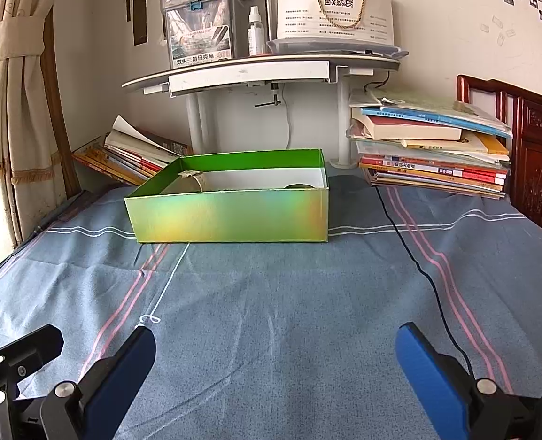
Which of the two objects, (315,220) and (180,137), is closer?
(315,220)

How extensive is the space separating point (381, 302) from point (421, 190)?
0.31 m

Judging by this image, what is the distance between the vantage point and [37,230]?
47.9 centimetres

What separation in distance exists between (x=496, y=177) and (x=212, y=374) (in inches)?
22.74

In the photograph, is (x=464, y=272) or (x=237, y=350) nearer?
(x=237, y=350)

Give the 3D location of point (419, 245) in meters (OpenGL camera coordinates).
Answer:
(0.195, -0.030, -0.343)

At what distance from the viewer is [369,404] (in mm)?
168

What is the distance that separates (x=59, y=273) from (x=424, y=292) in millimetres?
479

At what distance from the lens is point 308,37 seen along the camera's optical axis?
1.368 feet

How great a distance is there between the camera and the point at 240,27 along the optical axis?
48.6 cm

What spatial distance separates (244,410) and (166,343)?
100 mm

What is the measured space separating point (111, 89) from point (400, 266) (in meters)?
0.82

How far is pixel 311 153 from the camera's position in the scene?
0.52 meters

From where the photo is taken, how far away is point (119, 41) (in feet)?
1.99

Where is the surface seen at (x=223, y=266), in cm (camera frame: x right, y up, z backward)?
(-5.7, -5.5, -33.8)

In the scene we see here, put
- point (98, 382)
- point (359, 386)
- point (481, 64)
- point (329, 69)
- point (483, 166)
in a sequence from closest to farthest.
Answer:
point (98, 382), point (359, 386), point (329, 69), point (483, 166), point (481, 64)

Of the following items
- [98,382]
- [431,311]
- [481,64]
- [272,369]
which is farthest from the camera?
[481,64]

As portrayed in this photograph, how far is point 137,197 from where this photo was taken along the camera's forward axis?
0.37m

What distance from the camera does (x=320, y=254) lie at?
0.35 m

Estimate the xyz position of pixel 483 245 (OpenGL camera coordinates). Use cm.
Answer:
(29.2, -2.8, -32.0)

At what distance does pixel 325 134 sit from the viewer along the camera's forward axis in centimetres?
69.9

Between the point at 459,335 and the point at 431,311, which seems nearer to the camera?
the point at 459,335

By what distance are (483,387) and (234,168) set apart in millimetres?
528
